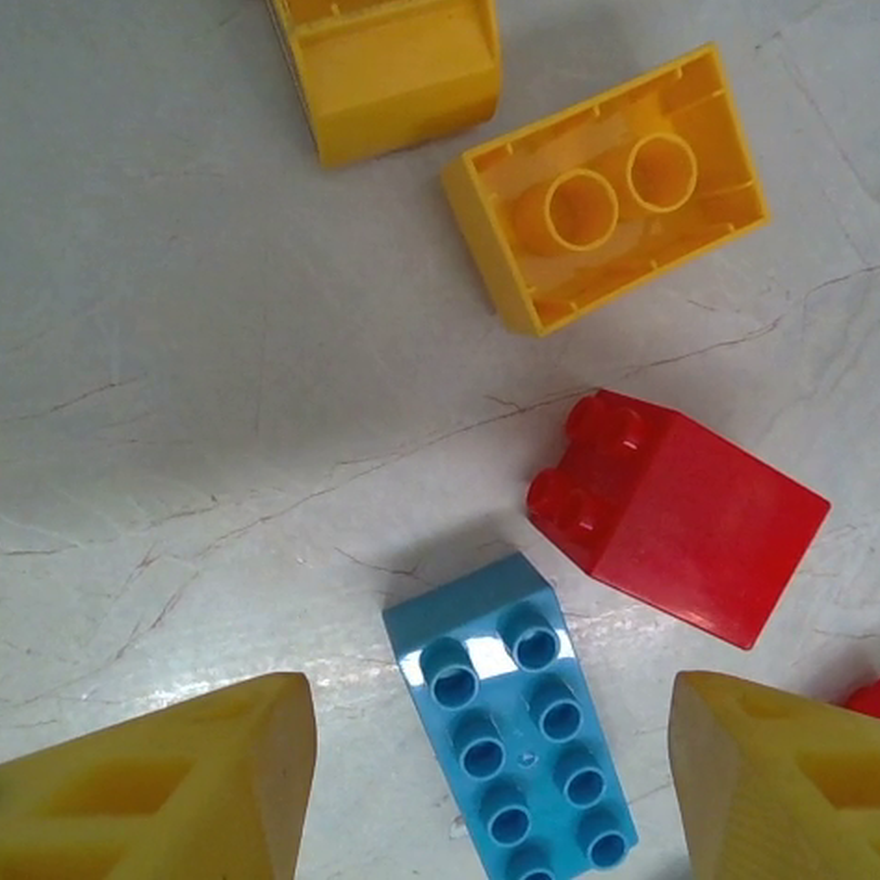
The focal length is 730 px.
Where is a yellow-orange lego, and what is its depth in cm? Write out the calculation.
Pixel: (583, 203)
Opposite edges: (574, 106), (649, 278)
Apparent size = √((649 − 574)² + (278 − 106)²) = 188 px
True size ≈ 3.0 cm
Depth = focal length × true size / apparent size = 730 × 3.0 / 188 = 11.6 cm
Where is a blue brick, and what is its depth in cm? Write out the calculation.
Pixel: (481, 643)
Opposite edges: (440, 761), (591, 698)
Apparent size = √((591 − 440)² + (761 − 698)²) = 164 px
True size ≈ 3.1 cm
Depth = focal length × true size / apparent size = 730 × 3.1 / 164 = 13.8 cm
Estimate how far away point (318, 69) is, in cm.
10.7
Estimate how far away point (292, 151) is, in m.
0.13
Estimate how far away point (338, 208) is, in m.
0.13
